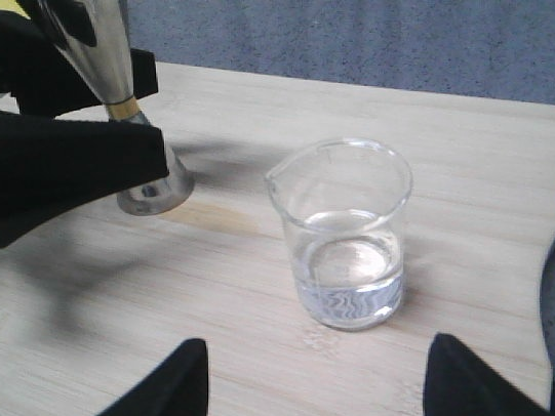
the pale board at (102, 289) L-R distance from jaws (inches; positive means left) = 4
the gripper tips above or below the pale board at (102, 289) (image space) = below
